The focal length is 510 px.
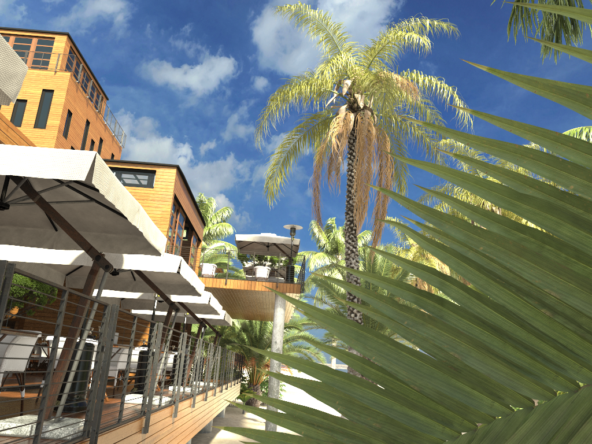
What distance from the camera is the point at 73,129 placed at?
2865 cm

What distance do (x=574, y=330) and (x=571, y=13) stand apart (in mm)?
211

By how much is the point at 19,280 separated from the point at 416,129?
11621 millimetres

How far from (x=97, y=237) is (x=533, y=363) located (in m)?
5.74

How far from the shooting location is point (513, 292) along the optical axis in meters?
0.40

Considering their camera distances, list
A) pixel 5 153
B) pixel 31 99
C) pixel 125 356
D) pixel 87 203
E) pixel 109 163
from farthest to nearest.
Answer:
pixel 31 99
pixel 109 163
pixel 125 356
pixel 87 203
pixel 5 153

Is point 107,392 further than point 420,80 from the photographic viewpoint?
No

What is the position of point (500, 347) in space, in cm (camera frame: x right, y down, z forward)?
(16, 10, 40)

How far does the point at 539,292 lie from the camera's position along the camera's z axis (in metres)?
0.38

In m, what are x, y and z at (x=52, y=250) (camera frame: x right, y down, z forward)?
(-3.11, 0.49, 6.53)

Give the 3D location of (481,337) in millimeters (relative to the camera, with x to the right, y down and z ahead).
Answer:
(150, 101, 413)

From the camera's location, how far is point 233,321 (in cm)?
3045

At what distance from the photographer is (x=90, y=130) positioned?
102 feet

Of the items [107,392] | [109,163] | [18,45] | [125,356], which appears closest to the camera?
[125,356]

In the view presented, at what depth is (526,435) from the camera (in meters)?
0.34

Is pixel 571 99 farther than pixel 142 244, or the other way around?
pixel 142 244

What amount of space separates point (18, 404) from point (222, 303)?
15497 mm

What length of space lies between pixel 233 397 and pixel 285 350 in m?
10.9

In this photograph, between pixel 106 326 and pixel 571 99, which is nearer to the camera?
pixel 571 99

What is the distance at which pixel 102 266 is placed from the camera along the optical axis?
431cm

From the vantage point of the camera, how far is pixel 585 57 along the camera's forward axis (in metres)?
0.37

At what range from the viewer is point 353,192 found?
14.7 meters

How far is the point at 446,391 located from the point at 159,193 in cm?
1790
